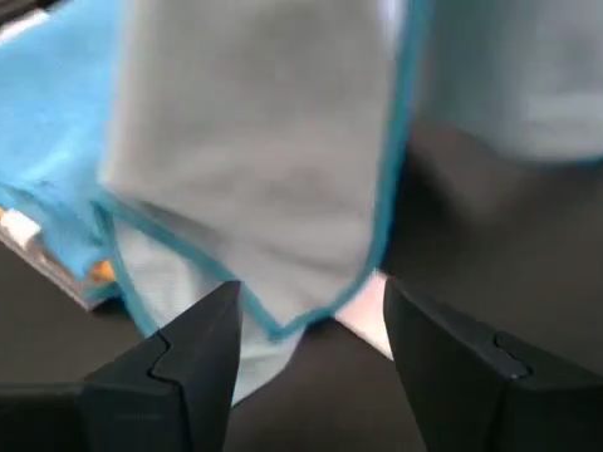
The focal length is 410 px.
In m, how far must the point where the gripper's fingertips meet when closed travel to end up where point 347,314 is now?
0.114

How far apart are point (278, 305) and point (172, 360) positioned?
13.1 cm

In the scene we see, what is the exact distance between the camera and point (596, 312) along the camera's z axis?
0.236 m

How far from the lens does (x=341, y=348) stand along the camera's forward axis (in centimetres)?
21.2

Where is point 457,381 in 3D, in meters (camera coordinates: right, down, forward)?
(0.027, 0.027, 0.073)

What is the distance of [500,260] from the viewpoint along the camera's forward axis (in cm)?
24.5

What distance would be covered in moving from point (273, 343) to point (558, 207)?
202mm

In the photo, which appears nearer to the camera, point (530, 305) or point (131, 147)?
point (131, 147)

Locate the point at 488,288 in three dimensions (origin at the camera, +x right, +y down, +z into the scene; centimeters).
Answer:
(10.6, 3.5, 23.6)

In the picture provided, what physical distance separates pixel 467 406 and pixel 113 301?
19.2 centimetres

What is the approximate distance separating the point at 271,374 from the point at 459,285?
0.116m

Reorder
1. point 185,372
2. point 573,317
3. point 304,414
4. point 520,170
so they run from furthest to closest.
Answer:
point 520,170, point 573,317, point 304,414, point 185,372

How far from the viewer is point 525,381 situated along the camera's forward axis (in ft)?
0.194

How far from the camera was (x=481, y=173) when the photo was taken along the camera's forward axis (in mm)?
274

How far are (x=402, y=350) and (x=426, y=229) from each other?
0.547 ft

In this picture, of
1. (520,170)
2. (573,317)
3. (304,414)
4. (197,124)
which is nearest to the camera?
(197,124)

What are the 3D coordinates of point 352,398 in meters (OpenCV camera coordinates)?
(0.025, 0.085, 0.201)

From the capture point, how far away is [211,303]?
0.087 metres

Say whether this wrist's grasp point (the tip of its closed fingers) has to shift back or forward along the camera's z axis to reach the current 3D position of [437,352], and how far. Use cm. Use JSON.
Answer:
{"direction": "back", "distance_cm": 3.1}

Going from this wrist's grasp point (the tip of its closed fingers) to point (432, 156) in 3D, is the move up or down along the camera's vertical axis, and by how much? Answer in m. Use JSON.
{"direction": "up", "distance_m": 0.067}

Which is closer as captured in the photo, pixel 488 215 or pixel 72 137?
pixel 72 137

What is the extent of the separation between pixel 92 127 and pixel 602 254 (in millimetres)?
305

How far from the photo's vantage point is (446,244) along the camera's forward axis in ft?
0.811

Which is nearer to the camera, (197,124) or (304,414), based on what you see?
(197,124)

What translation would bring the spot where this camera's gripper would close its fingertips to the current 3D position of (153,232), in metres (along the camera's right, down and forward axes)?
(-0.067, -0.017, 0.060)

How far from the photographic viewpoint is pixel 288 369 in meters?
0.204

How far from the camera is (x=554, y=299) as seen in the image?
0.777 ft
